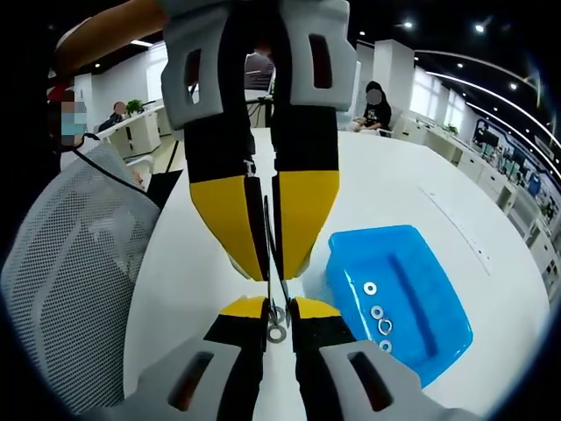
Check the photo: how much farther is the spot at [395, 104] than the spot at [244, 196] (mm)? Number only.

3040

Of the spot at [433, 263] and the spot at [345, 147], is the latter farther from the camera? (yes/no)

Yes.

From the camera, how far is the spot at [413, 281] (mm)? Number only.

174

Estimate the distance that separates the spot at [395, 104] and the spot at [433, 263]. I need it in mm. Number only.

4609

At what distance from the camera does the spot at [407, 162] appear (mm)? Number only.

510

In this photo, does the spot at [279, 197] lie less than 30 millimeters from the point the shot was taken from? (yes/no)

No.

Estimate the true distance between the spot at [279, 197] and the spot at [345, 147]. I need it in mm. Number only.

555

